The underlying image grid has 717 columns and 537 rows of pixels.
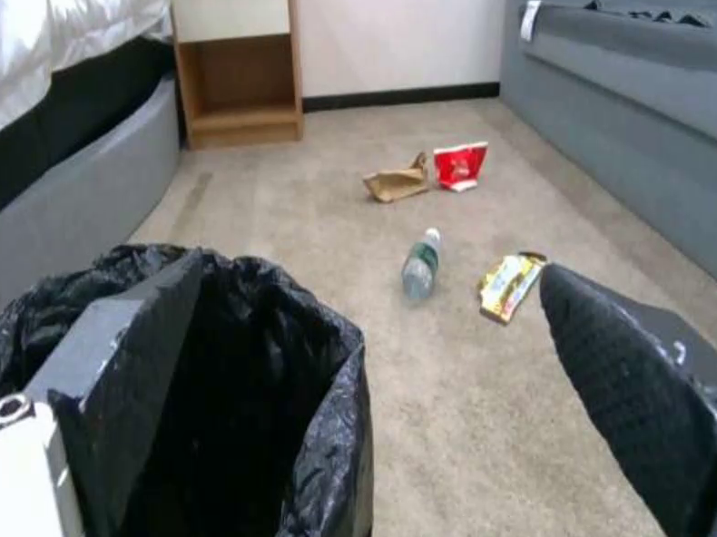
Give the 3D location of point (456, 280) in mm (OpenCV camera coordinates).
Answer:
(192, 19, 880)

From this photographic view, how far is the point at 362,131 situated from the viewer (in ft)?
5.391

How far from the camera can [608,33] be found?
3.622ft

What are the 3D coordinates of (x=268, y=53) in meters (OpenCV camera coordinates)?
(-0.356, -0.635, 1.727)

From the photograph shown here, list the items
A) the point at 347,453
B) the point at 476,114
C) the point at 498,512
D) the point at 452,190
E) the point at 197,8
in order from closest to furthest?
the point at 347,453 → the point at 498,512 → the point at 452,190 → the point at 197,8 → the point at 476,114

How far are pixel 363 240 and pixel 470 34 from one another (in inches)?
44.70

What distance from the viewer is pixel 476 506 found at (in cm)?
52.1

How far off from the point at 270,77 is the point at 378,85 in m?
0.449

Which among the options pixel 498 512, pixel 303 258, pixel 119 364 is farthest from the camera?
pixel 303 258

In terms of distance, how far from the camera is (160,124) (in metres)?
1.229

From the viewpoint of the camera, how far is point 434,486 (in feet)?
1.772

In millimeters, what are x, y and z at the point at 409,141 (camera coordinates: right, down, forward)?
(174, -324, 1532)

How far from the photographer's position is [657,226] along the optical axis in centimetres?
98.4

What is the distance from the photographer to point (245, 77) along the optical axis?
175.6 centimetres

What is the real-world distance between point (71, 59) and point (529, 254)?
982 millimetres

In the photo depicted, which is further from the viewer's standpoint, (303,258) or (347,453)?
(303,258)

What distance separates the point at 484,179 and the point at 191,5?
0.988 m

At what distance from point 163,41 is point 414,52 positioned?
0.963 meters

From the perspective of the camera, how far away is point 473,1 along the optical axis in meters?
1.772

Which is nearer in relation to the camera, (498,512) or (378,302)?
(498,512)

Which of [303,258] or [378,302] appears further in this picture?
[303,258]

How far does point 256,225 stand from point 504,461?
73.6cm

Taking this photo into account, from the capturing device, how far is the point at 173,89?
144.5 centimetres
